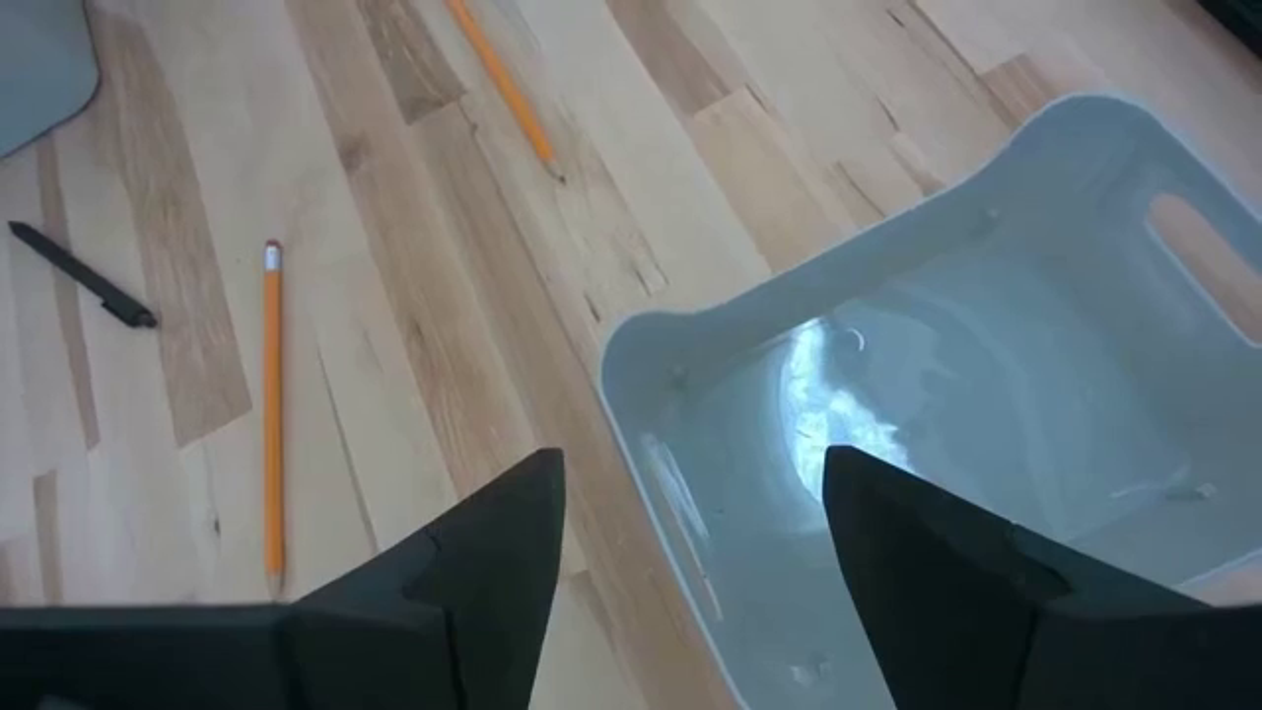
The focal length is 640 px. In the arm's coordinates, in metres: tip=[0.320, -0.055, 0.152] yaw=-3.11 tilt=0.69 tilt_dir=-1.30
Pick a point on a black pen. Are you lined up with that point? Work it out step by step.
Black pen: pixel (121, 304)
Spot straight below the gripper: (737, 525)
Offset right in the picture ≈ -0.337 m
Offset up in the picture ≈ 0.123 m
Picture right, in the arm's axes = (cos(yaw), sin(yaw)) = (cos(-3.11), sin(-3.11)) = (-1.000, -0.032)
Picture up, in the arm's axes = (-sin(yaw), cos(yaw)) = (0.032, -1.000)
Move = offset right × picture right + offset up × picture up = -0.337 × (-1.000, -0.032) + 0.123 × (0.032, -1.000) = (0.341, -0.112) m
Goal = tip + move = (0.320, -0.055) + (0.341, -0.112) = (0.661, -0.167) m
Distance to move = √(0.341² + (-0.112)²) = 0.359 m
Lined up (within 0.02 m)? 0.359 ≥ 0.02, so no
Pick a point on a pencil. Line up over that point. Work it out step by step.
Pencil: pixel (497, 70)
Spot straight below the gripper: (737, 525)
Offset right in the picture ≈ -0.121 m
Offset up in the picture ≈ 0.249 m
Picture right, in the arm's axes = (cos(yaw), sin(yaw)) = (cos(-3.11), sin(-3.11)) = (-1.000, -0.032)
Picture up, in the arm's axes = (-sin(yaw), cos(yaw)) = (0.032, -1.000)
Move = offset right × picture right + offset up × picture up = -0.121 × (-1.000, -0.032) + 0.249 × (0.032, -1.000) = (0.129, -0.245) m
Goal = tip + move = (0.320, -0.055) + (0.129, -0.245) = (0.449, -0.300) m
Distance to move = √(0.129² + (-0.245)²) = 0.277 m
Lined up before the move (within 0.02 m)? 0.277 ≥ 0.02, so no
